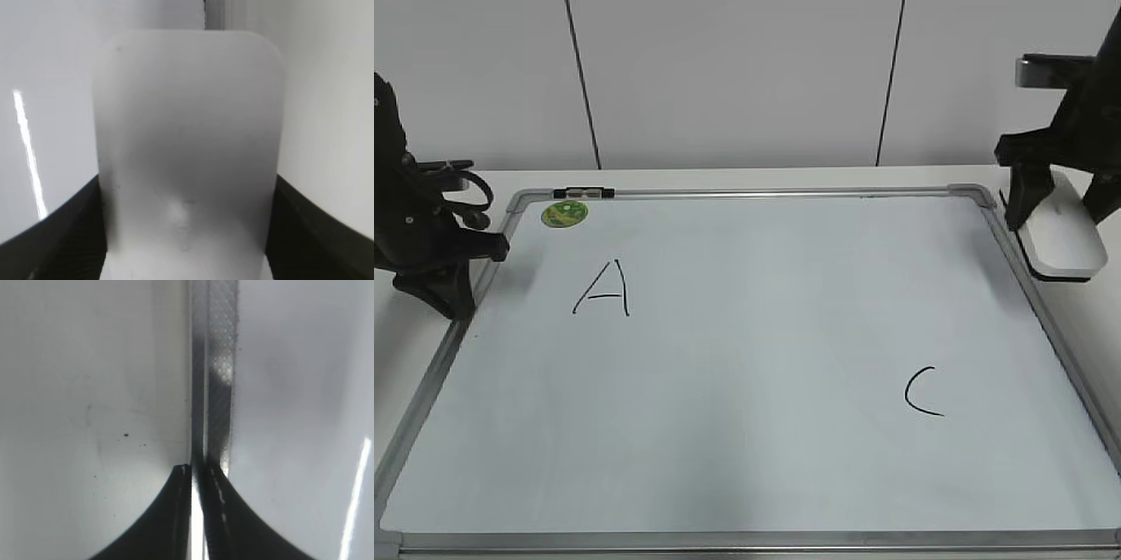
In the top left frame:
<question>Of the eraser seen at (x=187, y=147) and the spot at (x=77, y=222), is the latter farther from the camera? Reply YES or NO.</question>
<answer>NO</answer>
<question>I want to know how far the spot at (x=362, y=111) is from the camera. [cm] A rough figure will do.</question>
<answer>About 22 cm</answer>
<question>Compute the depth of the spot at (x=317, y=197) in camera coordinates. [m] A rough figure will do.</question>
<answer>About 0.24 m</answer>
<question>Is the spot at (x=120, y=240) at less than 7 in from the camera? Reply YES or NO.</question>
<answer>YES</answer>
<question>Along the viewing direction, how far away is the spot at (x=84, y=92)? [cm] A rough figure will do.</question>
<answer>About 22 cm</answer>
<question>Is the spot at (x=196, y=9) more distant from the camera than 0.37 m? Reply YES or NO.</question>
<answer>NO</answer>
